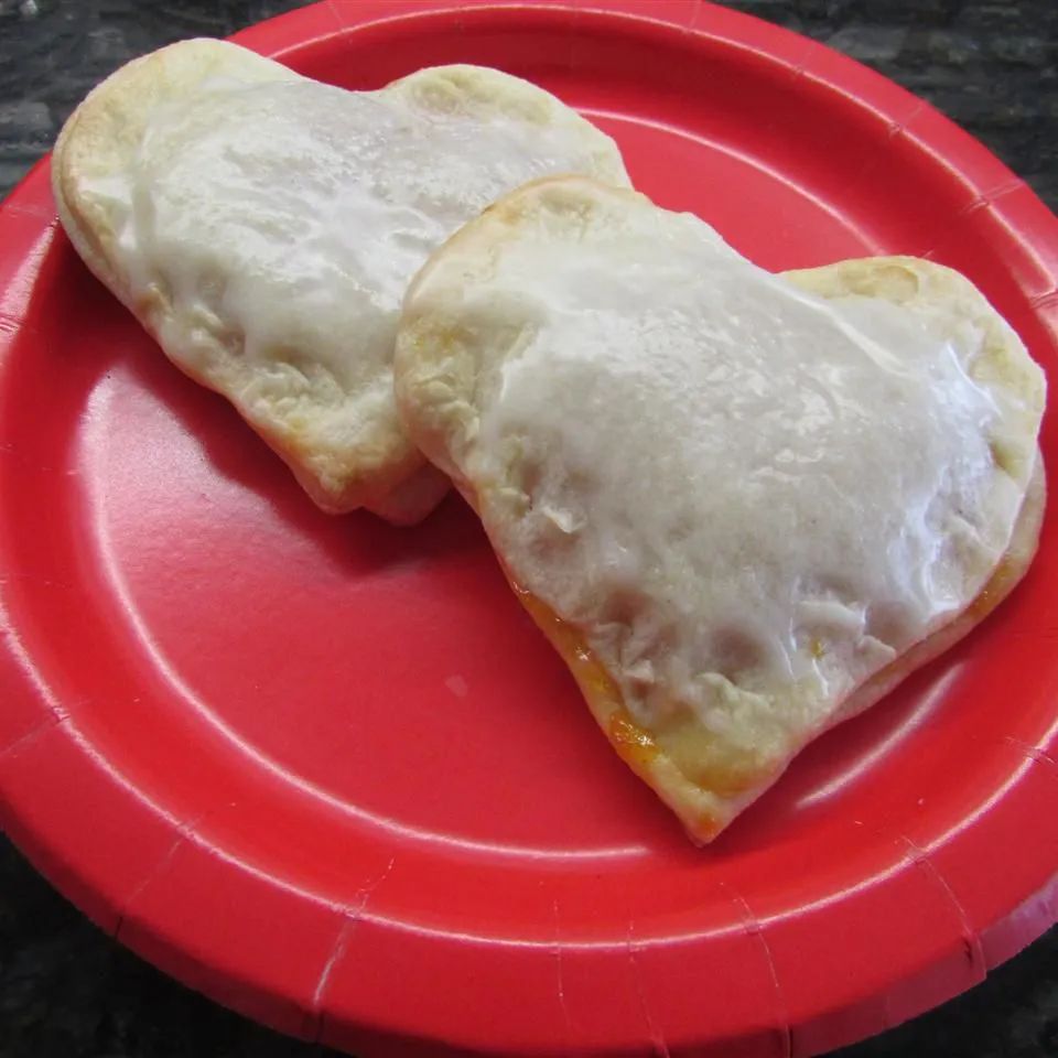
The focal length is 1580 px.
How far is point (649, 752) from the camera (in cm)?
23.7
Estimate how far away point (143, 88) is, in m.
0.278
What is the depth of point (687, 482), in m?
0.226
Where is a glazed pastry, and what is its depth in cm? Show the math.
Pixel: (721, 468)
Edge pixels: (423, 270), (969, 628)
Span in the image = √((969 - 423)² + (628 - 270)²) = 653 px
Actual span ≈ 9.7 cm
Distance from the camera = focal length × actual span / span in the image = 1580 × 9.7 / 653 = 23.5 cm
